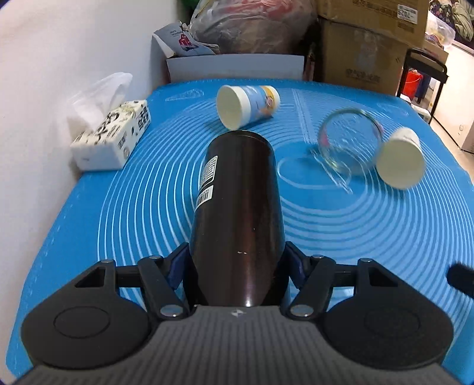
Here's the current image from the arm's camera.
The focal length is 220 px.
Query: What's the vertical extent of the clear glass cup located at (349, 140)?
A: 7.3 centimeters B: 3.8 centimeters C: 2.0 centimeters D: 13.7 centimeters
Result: A
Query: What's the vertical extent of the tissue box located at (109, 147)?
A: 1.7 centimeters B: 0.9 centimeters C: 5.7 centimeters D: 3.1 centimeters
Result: C
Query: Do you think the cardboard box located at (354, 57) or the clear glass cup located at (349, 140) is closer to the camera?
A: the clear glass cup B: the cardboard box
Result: A
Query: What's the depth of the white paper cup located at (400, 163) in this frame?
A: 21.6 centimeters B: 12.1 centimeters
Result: A
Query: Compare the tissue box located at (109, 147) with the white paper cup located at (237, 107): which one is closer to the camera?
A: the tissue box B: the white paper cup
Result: A
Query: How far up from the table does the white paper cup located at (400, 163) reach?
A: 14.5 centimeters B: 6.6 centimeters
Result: B
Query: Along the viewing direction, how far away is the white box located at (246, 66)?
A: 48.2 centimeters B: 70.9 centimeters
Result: A
